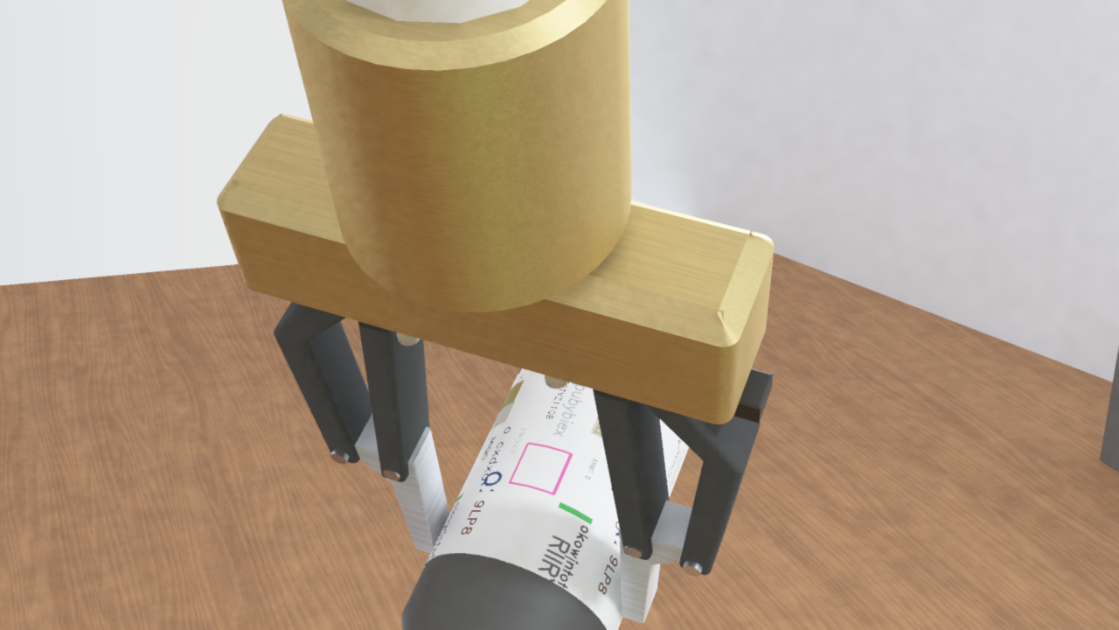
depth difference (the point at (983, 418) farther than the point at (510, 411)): 2.8 m
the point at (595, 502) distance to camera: 0.4 m
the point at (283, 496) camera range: 2.8 m
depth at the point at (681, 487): 2.9 m
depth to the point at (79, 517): 2.7 m
